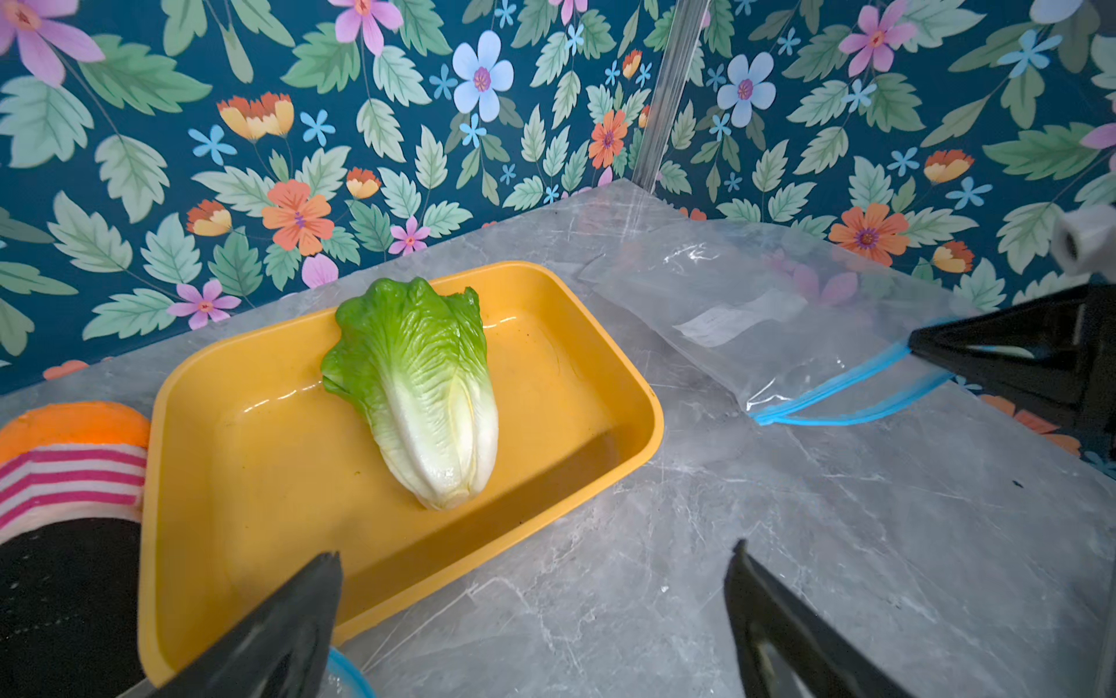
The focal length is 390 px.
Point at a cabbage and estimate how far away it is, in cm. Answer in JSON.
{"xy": [404, 364], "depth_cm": 30.3}
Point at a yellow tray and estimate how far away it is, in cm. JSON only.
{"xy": [273, 485], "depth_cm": 32.3}
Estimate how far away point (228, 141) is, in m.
0.371
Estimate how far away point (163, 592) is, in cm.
21.7
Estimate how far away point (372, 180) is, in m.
0.469
